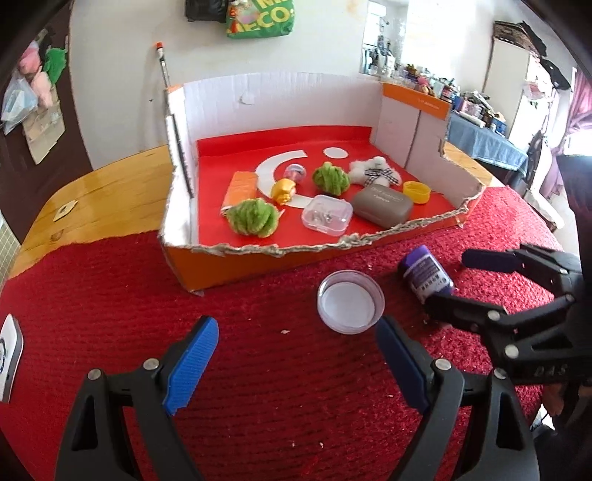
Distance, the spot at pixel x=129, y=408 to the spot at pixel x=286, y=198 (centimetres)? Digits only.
19.2

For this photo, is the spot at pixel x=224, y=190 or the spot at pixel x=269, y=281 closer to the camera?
spot at pixel x=269, y=281

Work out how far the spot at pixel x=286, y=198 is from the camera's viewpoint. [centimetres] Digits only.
18.5

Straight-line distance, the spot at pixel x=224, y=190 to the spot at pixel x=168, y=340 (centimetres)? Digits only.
14.8

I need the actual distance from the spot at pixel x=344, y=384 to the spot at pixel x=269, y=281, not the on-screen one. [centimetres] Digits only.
7.9

